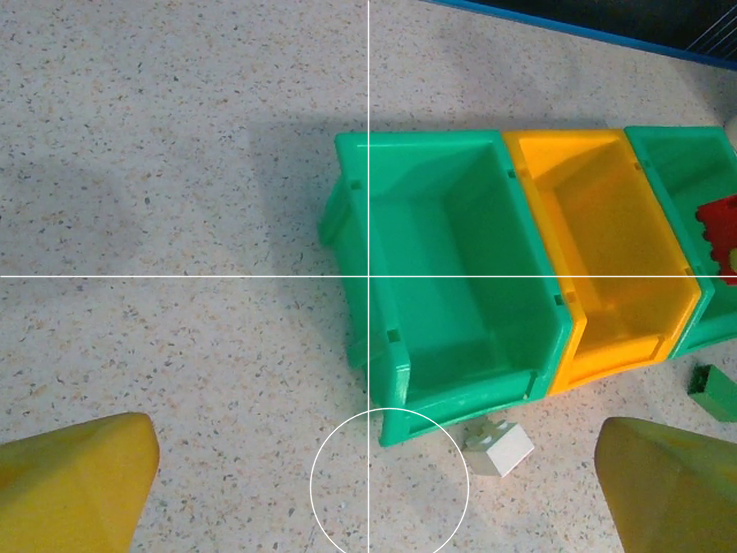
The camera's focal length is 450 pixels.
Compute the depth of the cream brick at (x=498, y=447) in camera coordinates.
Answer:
Somewhere near 11.0 inches.
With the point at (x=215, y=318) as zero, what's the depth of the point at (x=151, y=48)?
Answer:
About 2.1 inches further away.
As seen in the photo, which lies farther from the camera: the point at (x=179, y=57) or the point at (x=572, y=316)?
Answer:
The point at (x=179, y=57) is farther.
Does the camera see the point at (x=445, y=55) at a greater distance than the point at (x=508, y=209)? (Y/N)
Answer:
Y
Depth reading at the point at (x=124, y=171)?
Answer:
The depth is 11.8 inches.
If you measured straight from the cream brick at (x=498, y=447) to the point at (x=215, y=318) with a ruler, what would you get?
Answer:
The distance is about 7.7 inches.
